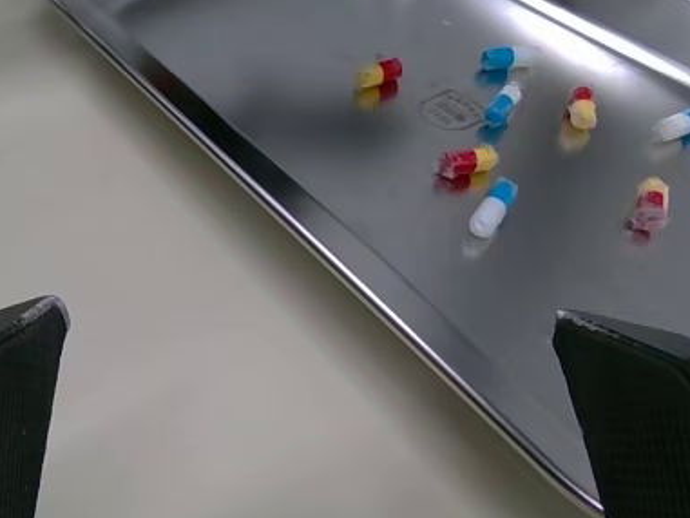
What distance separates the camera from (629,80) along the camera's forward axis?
0.949 ft

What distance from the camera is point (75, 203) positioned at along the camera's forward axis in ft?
0.679

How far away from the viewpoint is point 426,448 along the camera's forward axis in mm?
163

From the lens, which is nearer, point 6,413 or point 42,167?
point 6,413

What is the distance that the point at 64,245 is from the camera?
0.194 m

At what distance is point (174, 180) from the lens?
0.219 meters

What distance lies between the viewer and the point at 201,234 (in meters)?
0.204

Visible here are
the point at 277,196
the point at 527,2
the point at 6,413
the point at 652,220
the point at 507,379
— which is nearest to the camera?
the point at 6,413

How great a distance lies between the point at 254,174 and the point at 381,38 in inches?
5.22

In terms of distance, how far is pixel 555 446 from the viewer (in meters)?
0.135

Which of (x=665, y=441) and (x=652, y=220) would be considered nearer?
(x=665, y=441)

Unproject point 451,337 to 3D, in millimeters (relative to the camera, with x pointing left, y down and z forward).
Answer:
(-22, 17, 153)

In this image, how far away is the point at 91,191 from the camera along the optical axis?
8.33 inches

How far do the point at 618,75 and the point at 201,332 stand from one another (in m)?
0.204

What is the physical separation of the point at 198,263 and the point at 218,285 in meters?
0.010

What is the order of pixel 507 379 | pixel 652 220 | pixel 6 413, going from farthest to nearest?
pixel 652 220 → pixel 507 379 → pixel 6 413

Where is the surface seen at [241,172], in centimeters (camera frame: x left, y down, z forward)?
(2.8, -2.2, 18.4)

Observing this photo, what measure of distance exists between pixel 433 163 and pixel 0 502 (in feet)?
0.617

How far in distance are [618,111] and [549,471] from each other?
180 mm

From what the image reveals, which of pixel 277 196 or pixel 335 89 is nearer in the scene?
pixel 277 196

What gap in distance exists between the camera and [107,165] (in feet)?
0.724

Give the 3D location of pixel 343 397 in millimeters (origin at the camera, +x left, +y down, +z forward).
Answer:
(1, 34, 170)

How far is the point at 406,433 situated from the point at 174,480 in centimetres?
5.4
